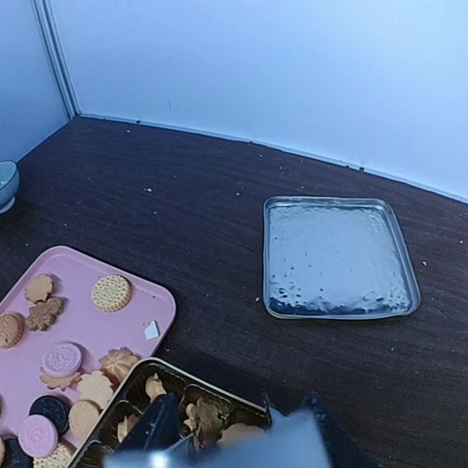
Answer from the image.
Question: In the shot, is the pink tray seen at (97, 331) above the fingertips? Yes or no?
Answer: Yes

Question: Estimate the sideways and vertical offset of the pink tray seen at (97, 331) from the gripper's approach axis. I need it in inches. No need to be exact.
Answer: 6 to the left, 6 down

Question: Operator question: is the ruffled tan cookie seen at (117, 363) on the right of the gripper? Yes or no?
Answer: No

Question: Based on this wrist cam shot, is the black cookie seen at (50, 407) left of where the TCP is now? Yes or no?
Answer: Yes

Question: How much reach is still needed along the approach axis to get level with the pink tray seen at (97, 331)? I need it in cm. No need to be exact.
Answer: 20

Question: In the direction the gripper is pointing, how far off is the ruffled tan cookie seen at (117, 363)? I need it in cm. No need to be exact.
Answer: 16

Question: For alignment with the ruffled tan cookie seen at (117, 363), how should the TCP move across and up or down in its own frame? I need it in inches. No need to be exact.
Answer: 5 to the left, 6 down

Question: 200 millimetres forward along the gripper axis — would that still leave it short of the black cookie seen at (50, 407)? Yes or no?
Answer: No

